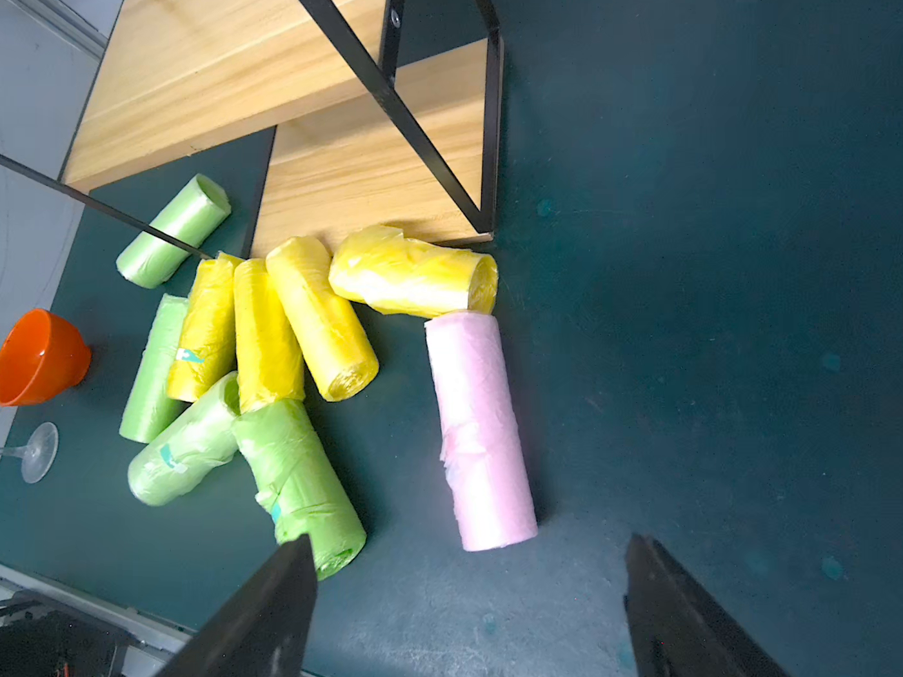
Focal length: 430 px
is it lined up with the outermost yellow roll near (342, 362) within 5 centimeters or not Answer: nope
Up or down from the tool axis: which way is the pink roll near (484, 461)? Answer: Move down.
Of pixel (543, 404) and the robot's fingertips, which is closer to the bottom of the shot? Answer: The robot's fingertips are nearer the bottom of the shot than pixel (543, 404).
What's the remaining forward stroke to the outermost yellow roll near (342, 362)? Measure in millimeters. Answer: I'd say 231 millimeters.
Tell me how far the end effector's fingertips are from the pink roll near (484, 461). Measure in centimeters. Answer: Around 18 centimeters, I'd say.
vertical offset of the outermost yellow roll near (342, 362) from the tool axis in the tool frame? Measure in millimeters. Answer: Shift 90 millimeters down.
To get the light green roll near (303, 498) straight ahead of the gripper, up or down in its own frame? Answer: Move down.
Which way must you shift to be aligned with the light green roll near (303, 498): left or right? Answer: left
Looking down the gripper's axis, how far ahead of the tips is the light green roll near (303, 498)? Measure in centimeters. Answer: 17 centimeters or so.
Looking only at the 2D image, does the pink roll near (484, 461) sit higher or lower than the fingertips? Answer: In the 2D image, the pink roll near (484, 461) appears higher than the fingertips.
